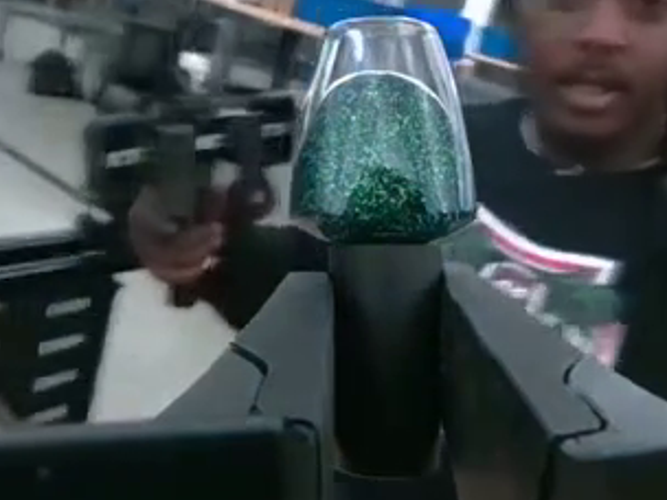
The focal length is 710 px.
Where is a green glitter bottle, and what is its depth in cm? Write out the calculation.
Pixel: (382, 176)
Opposite edges: (303, 131), (464, 131)
Apparent size = 464 - 303 = 161 px
Physical size ≈ 2.3 cm
Depth = focal length * physical size / apparent size = 710 * 2.3 / 161 = 10.1 cm
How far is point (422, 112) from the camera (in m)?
0.098
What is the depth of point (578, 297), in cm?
65.8
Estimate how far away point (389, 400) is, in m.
0.094
